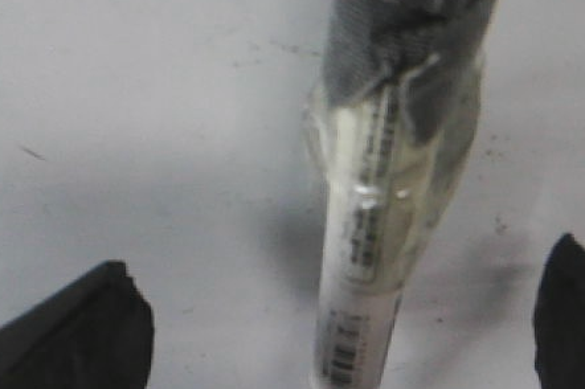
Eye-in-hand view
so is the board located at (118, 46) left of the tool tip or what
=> yes
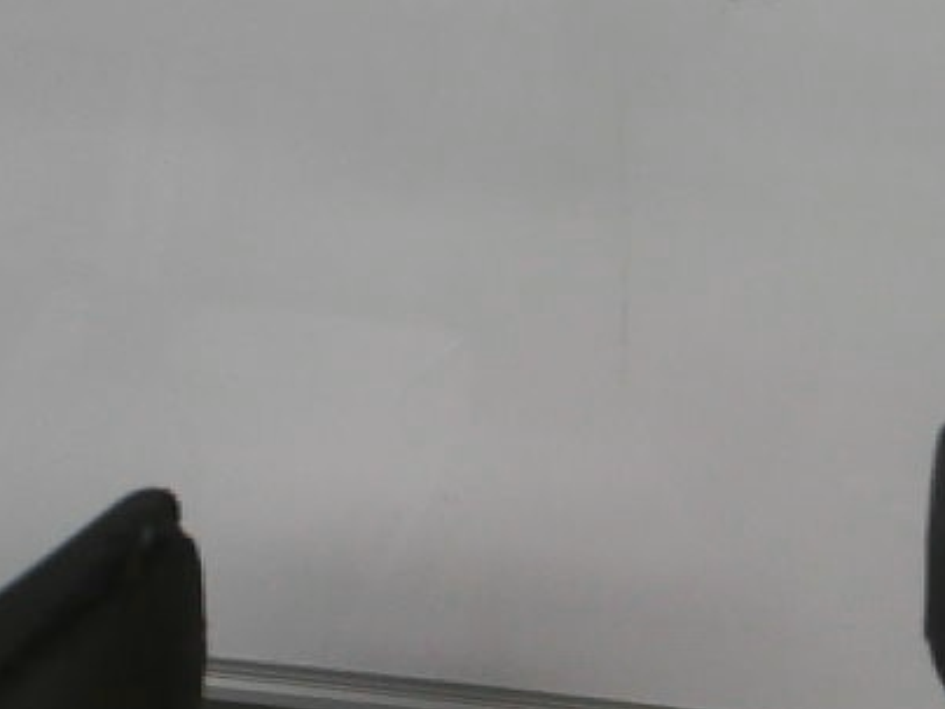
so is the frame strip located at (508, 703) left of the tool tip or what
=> yes
